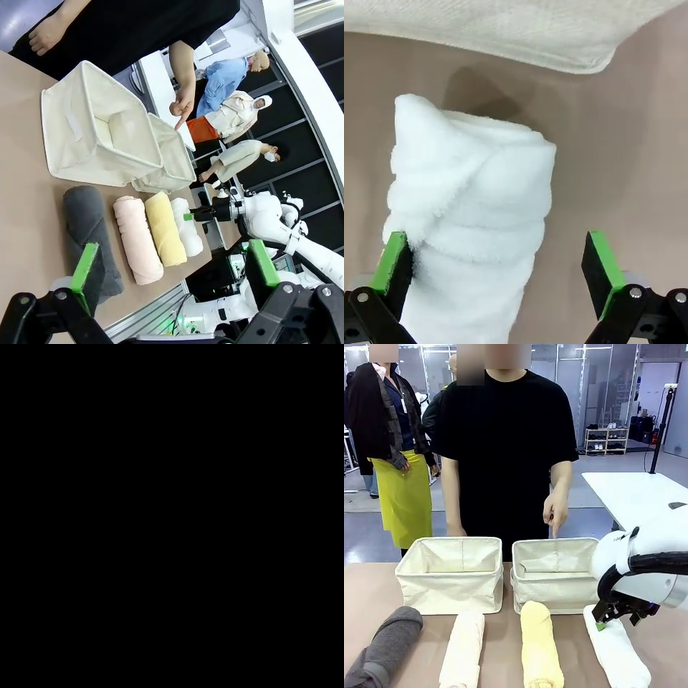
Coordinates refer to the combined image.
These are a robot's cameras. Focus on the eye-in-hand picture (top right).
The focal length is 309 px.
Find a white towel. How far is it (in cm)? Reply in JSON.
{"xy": [472, 209], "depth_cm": 11.9}
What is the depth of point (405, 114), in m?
0.119
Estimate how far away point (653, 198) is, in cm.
18.9
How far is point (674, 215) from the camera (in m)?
0.190
